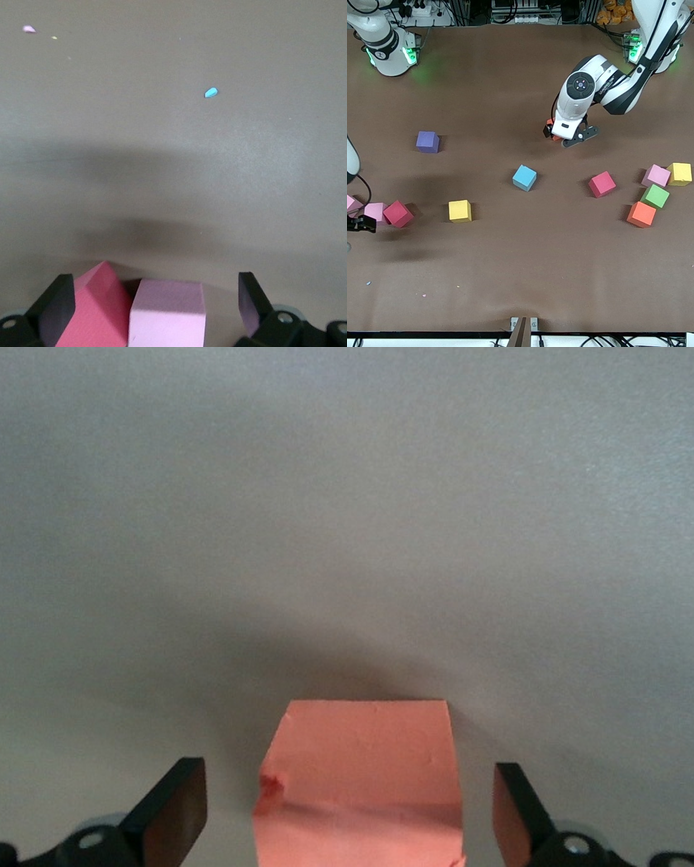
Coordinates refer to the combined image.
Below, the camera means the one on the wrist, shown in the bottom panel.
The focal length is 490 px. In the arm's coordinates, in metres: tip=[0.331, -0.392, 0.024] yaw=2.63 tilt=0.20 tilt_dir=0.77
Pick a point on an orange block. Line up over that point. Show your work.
Orange block: pixel (360, 791)
Going straight down, the gripper lands at: (350, 787)
Offset right in the image ≈ 0.006 m
Offset up in the image ≈ 0.014 m
Image right, in the arm's axes = (cos(yaw), sin(yaw)) = (cos(2.63), sin(2.63)) = (-0.872, 0.490)
Image up, in the arm's axes = (-sin(yaw), cos(yaw)) = (-0.490, -0.872)
Move = offset right · image right + offset up · image up = 0.006 · (-0.872, 0.490) + 0.014 · (-0.490, -0.872) = (-0.012, -0.009) m
Target = tip + move = (0.331, -0.392) + (-0.012, -0.009) = (0.319, -0.401) m
Distance to move = √((-0.012)² + (-0.009)²) = 0.015 m
Lined up before moving (within 0.02 m)? 0.015 < 0.02, so yes
